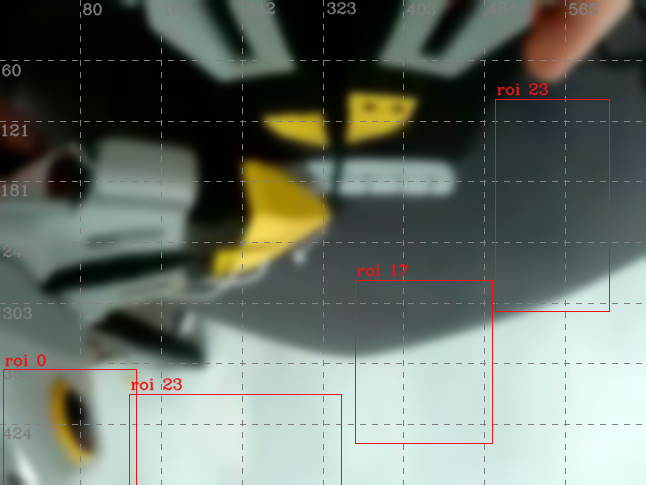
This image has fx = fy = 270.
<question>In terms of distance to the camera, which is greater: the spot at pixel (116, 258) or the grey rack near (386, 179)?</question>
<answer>Farther: the grey rack near (386, 179)</answer>
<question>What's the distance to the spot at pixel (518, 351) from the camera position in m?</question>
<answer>Close to 0.296 meters.</answer>
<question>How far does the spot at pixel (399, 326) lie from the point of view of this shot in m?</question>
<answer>It's about 0.344 meters away.</answer>
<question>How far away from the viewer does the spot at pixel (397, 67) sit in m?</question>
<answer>The spot at pixel (397, 67) sits about 0.059 meters away.</answer>
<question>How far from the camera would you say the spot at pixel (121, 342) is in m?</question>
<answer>Its depth is about 0.772 meters.</answer>
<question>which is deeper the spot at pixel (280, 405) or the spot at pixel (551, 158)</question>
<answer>The spot at pixel (280, 405) is further away.</answer>
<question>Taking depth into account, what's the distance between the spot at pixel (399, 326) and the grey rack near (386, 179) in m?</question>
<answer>approx 0.267 meters</answer>
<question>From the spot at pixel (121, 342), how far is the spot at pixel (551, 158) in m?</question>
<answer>The distance is about 1.231 meters.</answer>
